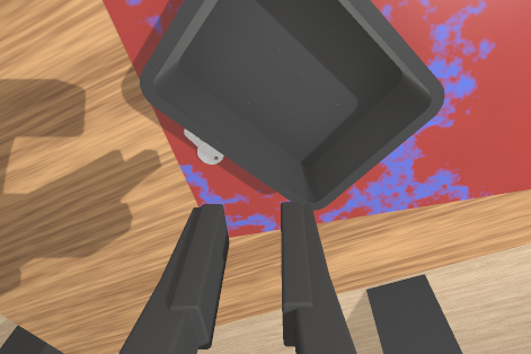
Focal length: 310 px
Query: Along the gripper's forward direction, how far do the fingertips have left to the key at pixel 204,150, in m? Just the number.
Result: 0.167
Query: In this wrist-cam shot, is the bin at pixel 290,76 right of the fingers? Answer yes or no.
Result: Yes
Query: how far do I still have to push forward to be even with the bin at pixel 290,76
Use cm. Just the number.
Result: 16.7
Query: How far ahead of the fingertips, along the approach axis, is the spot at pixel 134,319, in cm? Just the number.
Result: 16.9
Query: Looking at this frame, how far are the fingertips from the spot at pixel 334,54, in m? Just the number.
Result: 0.175
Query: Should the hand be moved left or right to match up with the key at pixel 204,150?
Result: left
